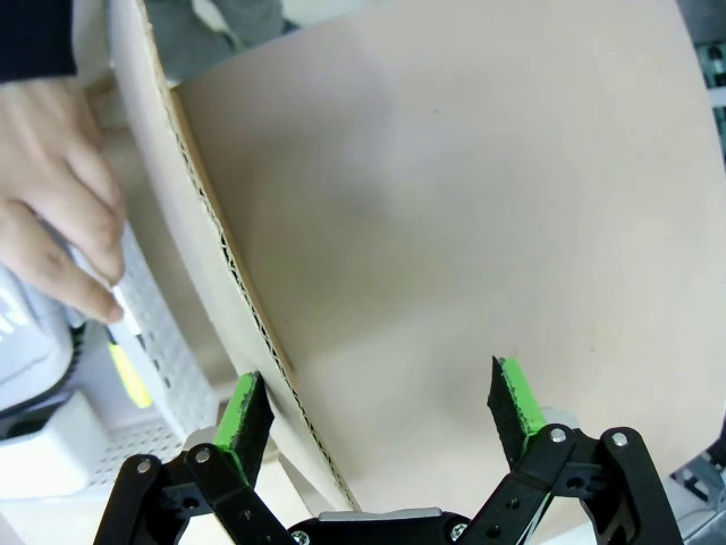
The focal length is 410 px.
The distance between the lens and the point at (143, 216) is 28.1 cm.
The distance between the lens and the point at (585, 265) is 31.1 cm.
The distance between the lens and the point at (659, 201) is 29.9 cm.
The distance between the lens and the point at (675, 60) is 26.4 cm.
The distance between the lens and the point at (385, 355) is 32.3 cm.
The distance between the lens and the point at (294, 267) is 30.2 cm.
